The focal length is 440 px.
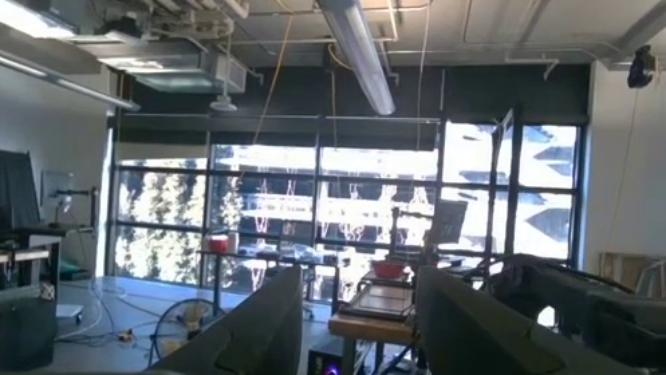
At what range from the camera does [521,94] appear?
4458 millimetres

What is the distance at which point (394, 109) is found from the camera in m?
4.667

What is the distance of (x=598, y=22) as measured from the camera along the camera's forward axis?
3.620 meters

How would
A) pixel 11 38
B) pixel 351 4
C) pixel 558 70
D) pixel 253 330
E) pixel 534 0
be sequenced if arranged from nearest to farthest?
pixel 253 330 → pixel 351 4 → pixel 534 0 → pixel 11 38 → pixel 558 70

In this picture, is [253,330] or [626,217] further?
[626,217]

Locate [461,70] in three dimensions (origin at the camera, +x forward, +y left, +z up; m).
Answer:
(4.606, -1.339, 1.219)

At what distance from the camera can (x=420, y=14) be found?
366.9 centimetres

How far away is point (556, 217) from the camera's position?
4388 mm

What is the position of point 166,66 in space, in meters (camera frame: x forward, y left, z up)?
(4.265, 1.625, 1.181)

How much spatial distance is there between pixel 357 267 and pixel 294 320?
172.43 inches

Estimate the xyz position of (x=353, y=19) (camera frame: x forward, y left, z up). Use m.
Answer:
(2.721, -0.121, 1.031)

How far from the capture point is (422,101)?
4629 mm

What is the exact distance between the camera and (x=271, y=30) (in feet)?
13.377

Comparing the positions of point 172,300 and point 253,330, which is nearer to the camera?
point 253,330

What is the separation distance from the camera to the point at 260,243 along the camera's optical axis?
4692 mm

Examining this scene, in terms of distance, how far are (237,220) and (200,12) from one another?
2167mm

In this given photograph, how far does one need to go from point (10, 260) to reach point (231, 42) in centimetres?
266.0

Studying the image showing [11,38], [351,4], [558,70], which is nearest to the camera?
[351,4]

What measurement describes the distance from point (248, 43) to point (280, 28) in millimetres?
442

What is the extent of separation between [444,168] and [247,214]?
2.172m

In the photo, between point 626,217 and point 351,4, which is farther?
point 626,217

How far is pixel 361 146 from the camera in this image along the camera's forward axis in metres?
4.650

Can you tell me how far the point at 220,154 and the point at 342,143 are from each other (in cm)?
141.7
